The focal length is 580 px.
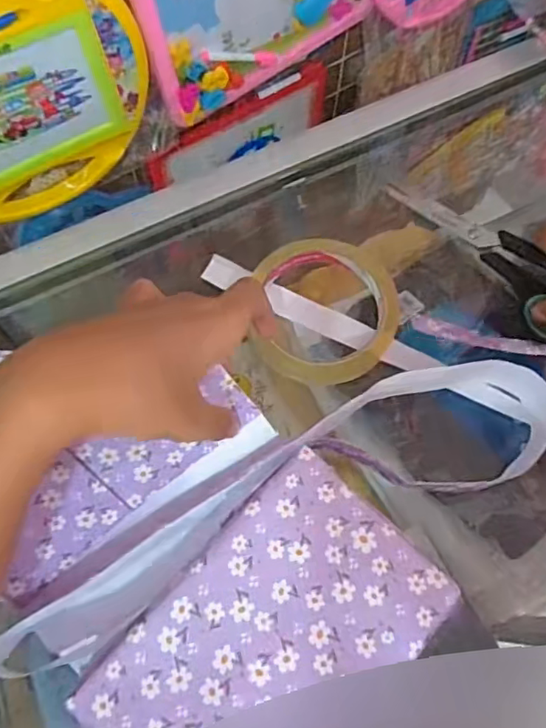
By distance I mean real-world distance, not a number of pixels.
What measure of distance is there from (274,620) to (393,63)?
0.79m

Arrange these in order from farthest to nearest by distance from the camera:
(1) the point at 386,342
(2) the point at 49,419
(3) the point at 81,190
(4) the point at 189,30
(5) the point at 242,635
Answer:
(3) the point at 81,190 > (4) the point at 189,30 > (1) the point at 386,342 > (5) the point at 242,635 > (2) the point at 49,419

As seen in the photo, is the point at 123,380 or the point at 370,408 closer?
the point at 123,380

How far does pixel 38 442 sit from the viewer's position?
19.4 cm

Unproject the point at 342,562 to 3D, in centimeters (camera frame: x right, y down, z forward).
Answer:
(3.2, 9.1, 27.4)

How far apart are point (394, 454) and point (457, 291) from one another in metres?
0.16

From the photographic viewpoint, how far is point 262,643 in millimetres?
261

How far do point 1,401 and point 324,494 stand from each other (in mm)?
154

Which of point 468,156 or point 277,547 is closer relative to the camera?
point 277,547

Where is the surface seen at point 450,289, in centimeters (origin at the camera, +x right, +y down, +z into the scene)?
(16.3, -6.9, 53.3)

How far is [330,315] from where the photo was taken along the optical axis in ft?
1.19

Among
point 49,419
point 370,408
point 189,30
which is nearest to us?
point 49,419

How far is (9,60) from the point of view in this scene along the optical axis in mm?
490

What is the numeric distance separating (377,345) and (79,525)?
0.635 ft

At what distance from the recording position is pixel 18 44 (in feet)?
1.58

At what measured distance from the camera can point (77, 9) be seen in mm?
481

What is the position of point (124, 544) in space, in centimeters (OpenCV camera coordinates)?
(-7.6, 9.2, 30.3)

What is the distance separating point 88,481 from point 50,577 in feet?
0.17

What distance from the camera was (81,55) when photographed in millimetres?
522

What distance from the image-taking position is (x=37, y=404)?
0.637 ft

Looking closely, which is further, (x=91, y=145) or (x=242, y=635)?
(x=91, y=145)

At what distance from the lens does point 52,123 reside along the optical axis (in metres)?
0.56

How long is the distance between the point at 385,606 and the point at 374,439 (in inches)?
9.22
